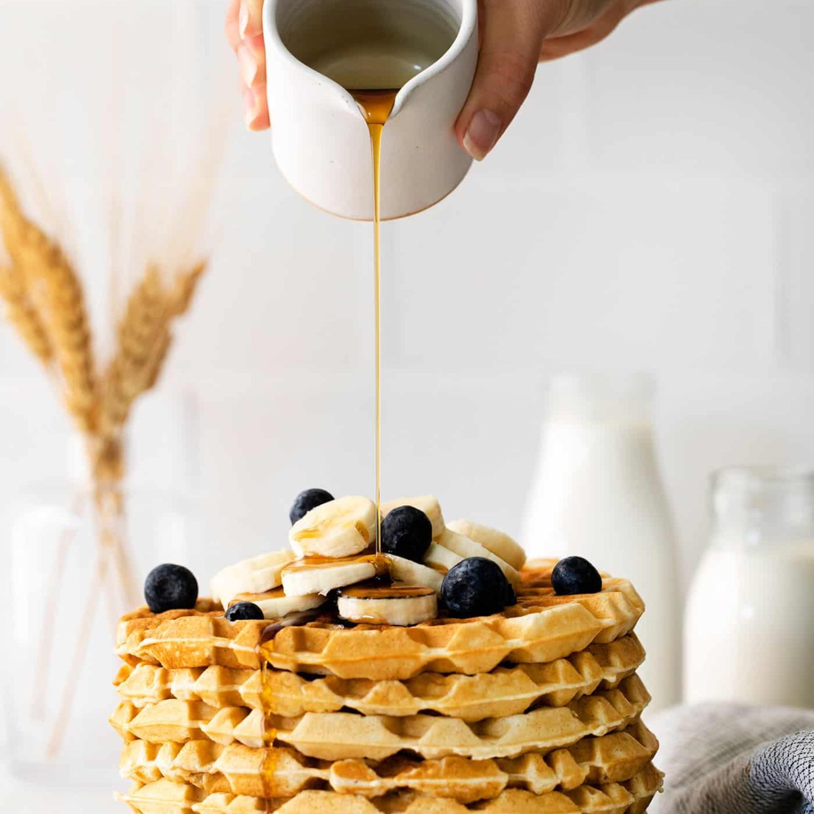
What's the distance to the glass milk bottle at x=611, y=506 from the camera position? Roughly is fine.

89 centimeters

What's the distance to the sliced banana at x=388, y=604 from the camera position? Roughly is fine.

51 centimeters

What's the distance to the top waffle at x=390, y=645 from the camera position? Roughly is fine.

49 centimeters

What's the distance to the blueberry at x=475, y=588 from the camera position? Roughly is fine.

52 centimeters

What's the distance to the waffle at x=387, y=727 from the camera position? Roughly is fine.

49 centimeters

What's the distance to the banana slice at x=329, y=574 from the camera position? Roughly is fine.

52 centimeters

